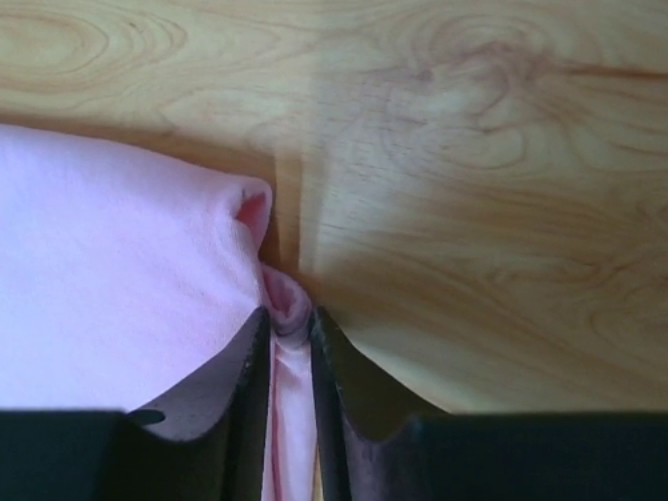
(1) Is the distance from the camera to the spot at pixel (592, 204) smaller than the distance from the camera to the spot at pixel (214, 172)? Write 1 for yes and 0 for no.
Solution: 1
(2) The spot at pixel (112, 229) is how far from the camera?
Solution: 6.1 in
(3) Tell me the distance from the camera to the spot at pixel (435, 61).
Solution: 4.2 in
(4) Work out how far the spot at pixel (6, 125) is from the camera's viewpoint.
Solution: 6.9 in
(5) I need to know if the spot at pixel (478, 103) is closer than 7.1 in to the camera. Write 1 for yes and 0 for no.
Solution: 1
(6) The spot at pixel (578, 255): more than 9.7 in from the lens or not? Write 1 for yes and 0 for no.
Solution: 0
